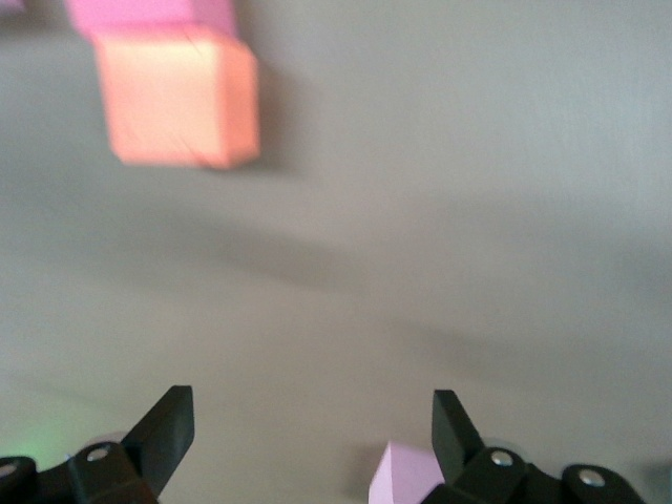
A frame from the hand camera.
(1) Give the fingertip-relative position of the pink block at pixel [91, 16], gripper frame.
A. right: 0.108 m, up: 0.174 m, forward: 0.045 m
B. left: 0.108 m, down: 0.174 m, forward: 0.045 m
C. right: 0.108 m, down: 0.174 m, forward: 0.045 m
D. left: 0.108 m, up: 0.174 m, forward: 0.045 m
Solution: D
